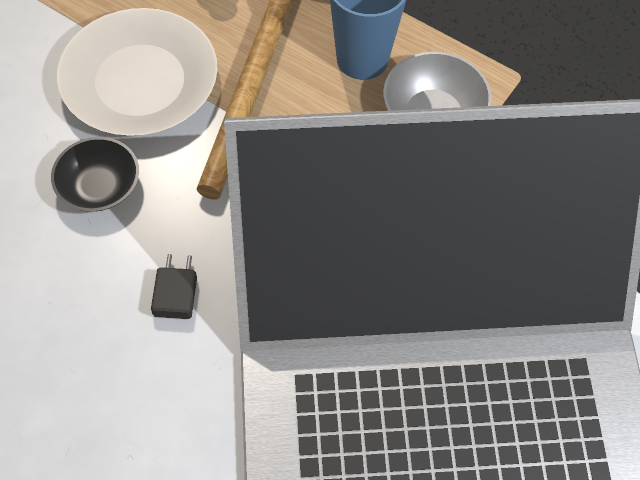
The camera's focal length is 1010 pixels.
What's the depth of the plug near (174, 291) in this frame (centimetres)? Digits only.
92.6
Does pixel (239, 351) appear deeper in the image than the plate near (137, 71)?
no
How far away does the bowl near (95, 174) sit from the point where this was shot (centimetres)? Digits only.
100.2
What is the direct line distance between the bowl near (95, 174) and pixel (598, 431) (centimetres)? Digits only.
53.5
